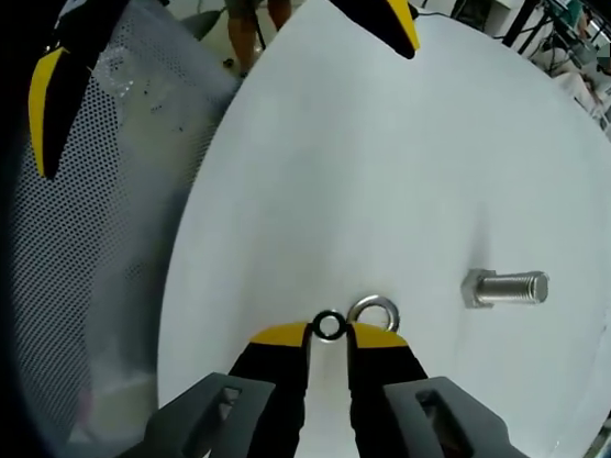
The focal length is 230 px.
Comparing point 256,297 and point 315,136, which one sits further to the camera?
point 315,136

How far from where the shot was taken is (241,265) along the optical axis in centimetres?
15.5

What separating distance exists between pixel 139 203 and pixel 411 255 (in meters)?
0.20

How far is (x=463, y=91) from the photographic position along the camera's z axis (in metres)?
0.18

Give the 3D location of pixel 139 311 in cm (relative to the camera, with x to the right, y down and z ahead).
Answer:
(-13.9, 6.9, 14.9)

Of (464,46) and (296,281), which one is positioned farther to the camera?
(464,46)

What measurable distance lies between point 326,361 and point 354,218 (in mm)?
100

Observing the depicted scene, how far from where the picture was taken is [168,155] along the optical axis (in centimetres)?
15.9

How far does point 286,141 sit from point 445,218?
0.445 ft

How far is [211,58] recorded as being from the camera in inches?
6.27

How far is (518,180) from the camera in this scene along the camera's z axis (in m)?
0.15

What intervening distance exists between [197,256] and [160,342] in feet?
0.27

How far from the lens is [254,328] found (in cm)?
14.5

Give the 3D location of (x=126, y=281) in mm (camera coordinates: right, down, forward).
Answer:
(-143, 43, 143)

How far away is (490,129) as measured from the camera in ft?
0.54

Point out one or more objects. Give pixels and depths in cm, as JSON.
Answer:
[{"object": "larger washer", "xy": [375, 311], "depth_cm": 14.2}, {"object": "small washer", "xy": [331, 326], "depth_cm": 12.9}]

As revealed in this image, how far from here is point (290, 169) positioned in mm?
167

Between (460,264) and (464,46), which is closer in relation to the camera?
(460,264)
